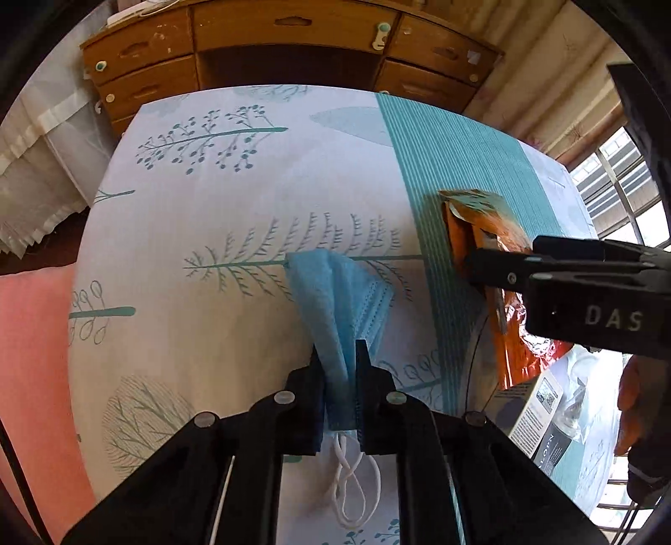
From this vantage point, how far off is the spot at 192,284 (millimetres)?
123 millimetres

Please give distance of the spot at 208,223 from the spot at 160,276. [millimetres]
41 millimetres

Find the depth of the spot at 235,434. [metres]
0.065 metres

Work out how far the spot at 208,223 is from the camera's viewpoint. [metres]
0.135 metres

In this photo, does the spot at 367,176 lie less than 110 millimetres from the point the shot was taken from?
Nope

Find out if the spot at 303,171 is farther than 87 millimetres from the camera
Yep

